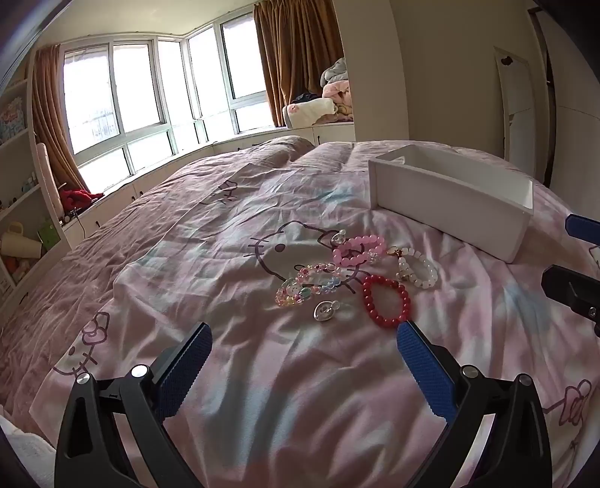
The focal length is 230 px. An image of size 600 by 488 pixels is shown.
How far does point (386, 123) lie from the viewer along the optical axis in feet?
4.22

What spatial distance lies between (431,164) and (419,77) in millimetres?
1300

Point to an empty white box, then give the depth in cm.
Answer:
(450, 200), 29.0 cm

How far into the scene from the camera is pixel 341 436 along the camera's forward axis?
0.14 m

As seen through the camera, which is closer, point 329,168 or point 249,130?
point 329,168

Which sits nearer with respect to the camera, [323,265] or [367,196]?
[323,265]

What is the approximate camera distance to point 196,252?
1.077ft

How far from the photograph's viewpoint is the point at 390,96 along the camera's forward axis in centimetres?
115.7

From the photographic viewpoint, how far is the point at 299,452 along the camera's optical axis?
0.13m

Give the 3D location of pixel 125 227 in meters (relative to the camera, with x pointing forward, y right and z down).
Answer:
(0.625, -0.617, -0.112)

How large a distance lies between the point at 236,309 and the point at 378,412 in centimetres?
17.9

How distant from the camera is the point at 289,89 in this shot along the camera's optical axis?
1.85 m

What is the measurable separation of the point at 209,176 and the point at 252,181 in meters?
0.41

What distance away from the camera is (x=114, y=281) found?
0.834 ft

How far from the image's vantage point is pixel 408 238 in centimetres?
33.7

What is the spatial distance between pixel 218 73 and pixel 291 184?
2.81 metres

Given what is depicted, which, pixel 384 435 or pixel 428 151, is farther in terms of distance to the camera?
pixel 428 151

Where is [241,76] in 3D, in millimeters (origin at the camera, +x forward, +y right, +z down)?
(2018, -722, -2168)
